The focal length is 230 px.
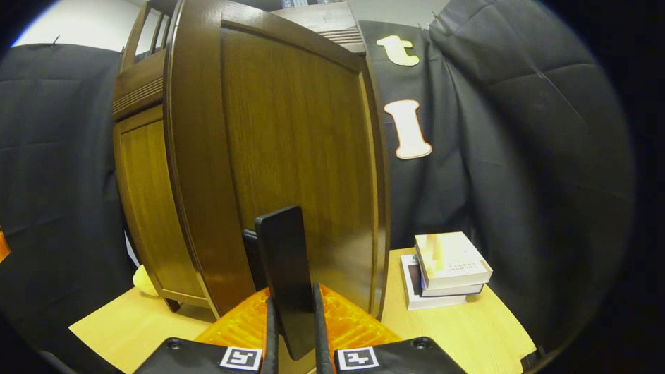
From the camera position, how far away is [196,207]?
114 mm

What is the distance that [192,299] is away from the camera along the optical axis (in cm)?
39.7

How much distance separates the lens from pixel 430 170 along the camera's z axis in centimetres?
104.5

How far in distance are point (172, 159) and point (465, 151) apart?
1.110m

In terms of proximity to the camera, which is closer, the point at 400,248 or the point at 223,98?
the point at 223,98

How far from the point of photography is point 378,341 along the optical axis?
0.234 ft

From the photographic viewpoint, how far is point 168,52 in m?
0.083

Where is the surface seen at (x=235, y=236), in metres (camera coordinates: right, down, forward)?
(-0.063, 0.037, 0.135)

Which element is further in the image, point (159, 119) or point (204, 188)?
point (159, 119)

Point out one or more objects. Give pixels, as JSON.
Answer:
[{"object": "pale floor", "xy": [479, 334]}]

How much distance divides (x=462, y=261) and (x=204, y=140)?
624 millimetres

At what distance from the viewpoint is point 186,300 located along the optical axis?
0.400m

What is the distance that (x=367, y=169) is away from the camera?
0.323m

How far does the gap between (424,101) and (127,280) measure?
175.8 cm

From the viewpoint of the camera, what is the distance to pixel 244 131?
14.1cm

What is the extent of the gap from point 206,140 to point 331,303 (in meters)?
0.129

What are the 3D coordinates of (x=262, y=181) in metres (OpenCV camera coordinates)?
(-0.049, -0.004, 0.156)

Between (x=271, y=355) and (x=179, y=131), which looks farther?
(x=179, y=131)
